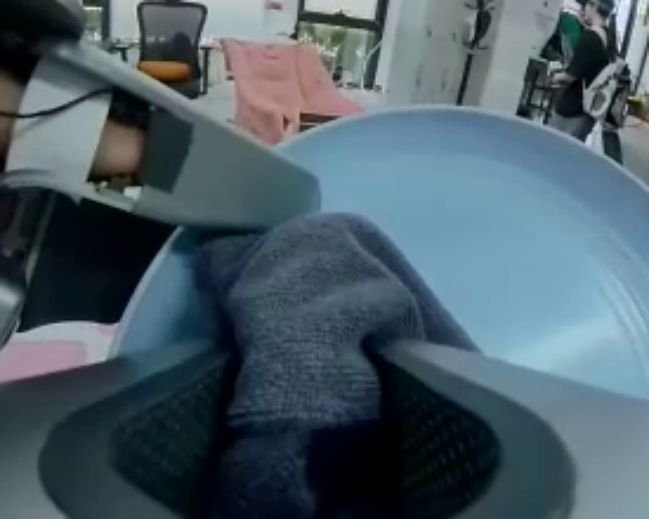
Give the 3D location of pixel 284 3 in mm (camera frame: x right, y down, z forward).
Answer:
(-307, -1933, 2252)

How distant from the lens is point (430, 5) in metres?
2.34

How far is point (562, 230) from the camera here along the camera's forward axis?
0.16m

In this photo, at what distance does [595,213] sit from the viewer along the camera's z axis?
15.4 centimetres

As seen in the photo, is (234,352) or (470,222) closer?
(234,352)

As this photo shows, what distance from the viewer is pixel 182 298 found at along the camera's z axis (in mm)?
117

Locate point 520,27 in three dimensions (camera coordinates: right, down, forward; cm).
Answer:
(218.4, -238.8, 303.9)

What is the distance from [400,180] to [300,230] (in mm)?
70

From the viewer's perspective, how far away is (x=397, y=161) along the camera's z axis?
0.15m

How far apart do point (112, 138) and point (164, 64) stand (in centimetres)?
264.0

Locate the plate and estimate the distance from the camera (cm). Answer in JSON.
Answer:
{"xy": [595, 255], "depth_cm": 15.6}

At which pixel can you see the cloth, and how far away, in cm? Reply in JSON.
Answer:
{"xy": [298, 312], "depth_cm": 8.8}

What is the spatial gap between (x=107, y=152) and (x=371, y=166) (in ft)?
0.35

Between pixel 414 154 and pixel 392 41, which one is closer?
pixel 414 154

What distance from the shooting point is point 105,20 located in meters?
2.24

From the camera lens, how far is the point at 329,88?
6.477 feet

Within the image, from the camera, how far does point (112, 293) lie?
0.12 meters

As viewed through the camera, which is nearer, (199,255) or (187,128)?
(187,128)

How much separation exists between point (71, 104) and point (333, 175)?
0.10 m
